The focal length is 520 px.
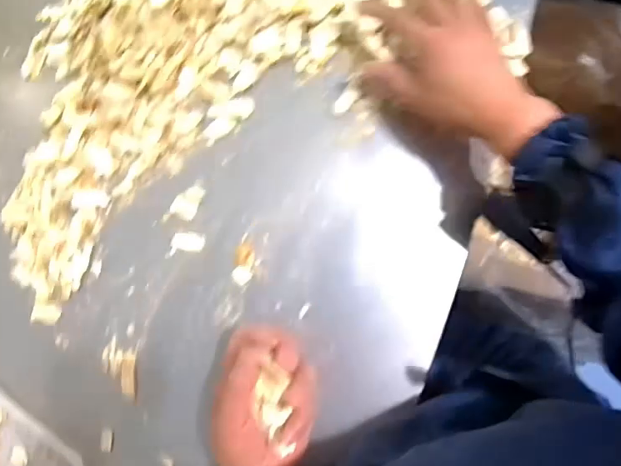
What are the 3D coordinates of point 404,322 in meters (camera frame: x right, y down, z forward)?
(0.078, 0.075, 0.420)

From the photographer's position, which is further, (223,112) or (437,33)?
(223,112)

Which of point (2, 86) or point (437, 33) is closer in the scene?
point (437, 33)

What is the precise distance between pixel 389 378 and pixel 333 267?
106 mm

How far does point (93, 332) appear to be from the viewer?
17.75 inches

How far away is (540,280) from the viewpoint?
51.9cm

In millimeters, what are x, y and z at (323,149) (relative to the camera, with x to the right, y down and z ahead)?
(11, -73, 450)

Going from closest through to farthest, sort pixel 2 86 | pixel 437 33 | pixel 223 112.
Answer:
pixel 437 33, pixel 223 112, pixel 2 86

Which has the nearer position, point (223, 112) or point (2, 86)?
point (223, 112)

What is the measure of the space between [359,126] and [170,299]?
0.744 ft

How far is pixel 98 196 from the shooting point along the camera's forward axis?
0.466m

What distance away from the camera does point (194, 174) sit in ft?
1.514

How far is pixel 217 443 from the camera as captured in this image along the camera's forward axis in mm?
386

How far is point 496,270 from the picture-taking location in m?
0.521

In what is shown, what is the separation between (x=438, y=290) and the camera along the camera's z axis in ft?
1.392

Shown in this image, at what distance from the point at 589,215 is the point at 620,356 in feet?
0.332

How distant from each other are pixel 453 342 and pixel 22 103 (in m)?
0.540

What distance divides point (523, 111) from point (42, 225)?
442 mm

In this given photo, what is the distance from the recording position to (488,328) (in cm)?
52.1

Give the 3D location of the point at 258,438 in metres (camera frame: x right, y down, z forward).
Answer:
(-0.043, 0.159, 0.377)

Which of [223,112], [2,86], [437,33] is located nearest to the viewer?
[437,33]

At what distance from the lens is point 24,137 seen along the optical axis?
1.645 feet

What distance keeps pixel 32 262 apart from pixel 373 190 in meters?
0.338
